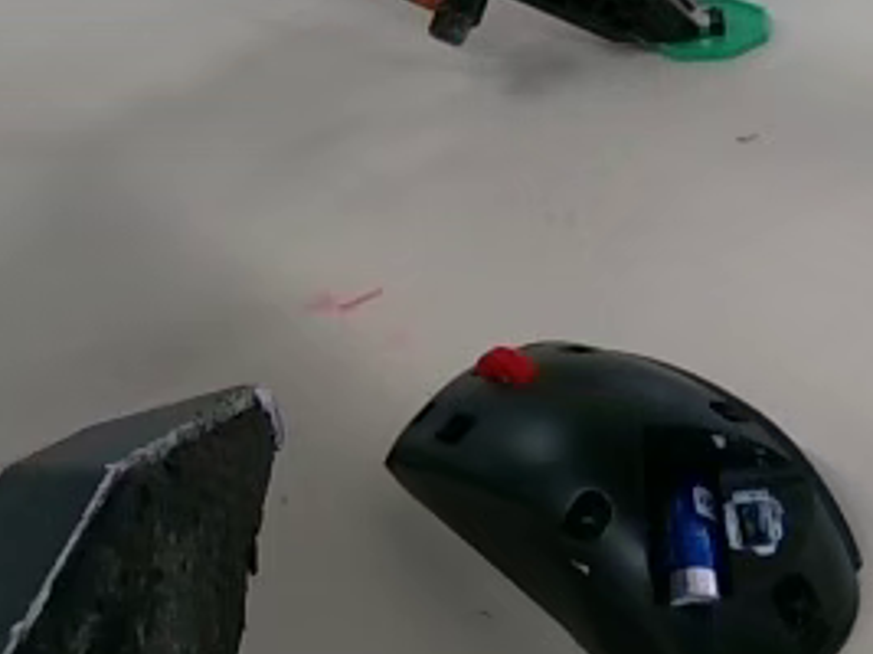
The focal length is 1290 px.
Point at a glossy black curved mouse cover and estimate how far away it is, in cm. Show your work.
Position in the image: (603, 472)
Edge pixels: (552, 616), (745, 402)
Apparent size = √((745 - 552)² + (616 - 402)²) = 288 px
Physical size ≈ 5.9 cm
Depth = focal length · physical size / apparent size = 1290 · 5.9 / 288 = 26.4 cm
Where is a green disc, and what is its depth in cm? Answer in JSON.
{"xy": [747, 27], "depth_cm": 45.5}
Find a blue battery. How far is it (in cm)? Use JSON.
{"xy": [691, 518], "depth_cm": 24.3}
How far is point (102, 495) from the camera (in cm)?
7.0
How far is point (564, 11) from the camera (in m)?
0.441
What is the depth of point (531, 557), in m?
0.252
